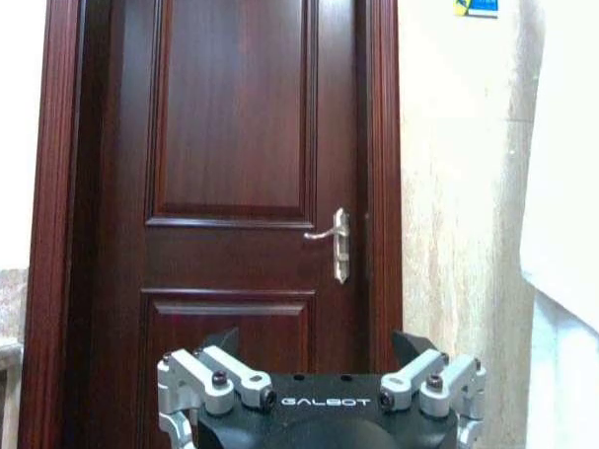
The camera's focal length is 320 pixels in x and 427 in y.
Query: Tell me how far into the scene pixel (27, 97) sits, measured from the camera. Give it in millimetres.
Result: Approximately 724 mm
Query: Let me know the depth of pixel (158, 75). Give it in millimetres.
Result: Approximately 841 mm
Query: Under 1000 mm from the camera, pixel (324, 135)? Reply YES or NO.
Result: YES
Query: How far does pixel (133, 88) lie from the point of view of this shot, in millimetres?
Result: Approximately 831 mm
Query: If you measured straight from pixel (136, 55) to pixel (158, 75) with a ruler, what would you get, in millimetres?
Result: Approximately 69 mm
